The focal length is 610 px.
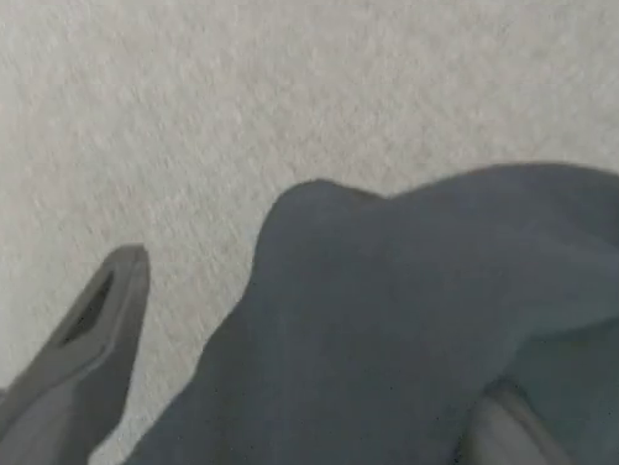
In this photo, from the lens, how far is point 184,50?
219 millimetres

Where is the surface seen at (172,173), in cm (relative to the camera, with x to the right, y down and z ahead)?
(-4.7, -2.0, 20.3)

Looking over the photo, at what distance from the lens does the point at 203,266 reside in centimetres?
18.5

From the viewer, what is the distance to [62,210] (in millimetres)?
212

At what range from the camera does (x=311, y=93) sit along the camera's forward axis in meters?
0.196

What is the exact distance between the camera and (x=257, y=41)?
210 millimetres

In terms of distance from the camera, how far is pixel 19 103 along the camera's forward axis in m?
0.239

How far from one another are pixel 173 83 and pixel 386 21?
0.254ft

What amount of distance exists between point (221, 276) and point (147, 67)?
0.093 meters

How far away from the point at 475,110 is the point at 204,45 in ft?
0.326

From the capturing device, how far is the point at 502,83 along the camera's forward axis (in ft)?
0.587

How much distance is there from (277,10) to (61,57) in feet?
0.316

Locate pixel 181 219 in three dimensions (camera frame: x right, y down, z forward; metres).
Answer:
(-0.042, -0.004, 0.195)

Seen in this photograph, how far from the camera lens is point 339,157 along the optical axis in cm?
18.5

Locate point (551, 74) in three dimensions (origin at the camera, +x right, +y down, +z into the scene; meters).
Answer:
(0.067, -0.044, 0.176)

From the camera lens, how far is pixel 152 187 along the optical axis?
0.203 meters
